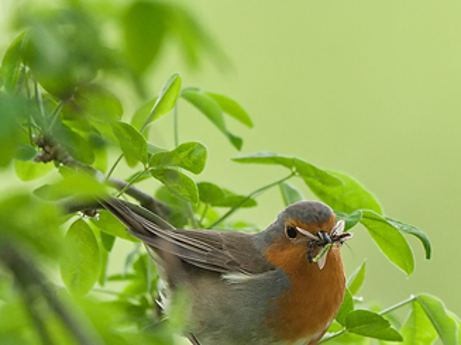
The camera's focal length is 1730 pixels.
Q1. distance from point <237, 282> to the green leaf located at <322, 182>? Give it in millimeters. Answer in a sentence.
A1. They're about 285 millimetres apart.

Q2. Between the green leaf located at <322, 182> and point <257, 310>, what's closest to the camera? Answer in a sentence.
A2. The closer one is the green leaf located at <322, 182>.

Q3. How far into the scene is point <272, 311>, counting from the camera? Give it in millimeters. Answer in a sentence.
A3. It's roughly 943 millimetres from the lens.

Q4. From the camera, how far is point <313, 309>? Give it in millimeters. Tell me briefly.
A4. Maybe 965 millimetres.

